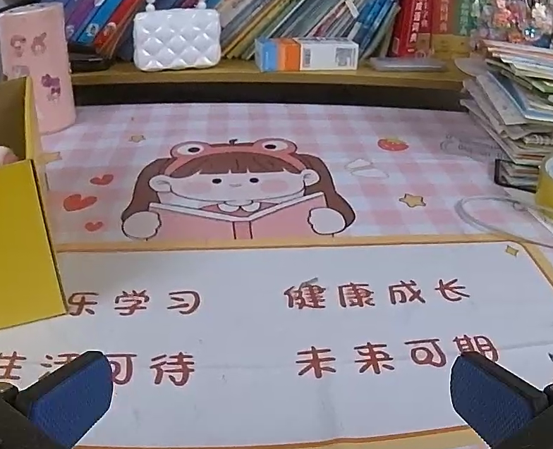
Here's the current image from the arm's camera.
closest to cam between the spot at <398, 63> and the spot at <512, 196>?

The spot at <512, 196>

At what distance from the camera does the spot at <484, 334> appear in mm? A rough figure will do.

~334 mm

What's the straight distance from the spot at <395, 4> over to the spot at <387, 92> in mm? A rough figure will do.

~140 mm

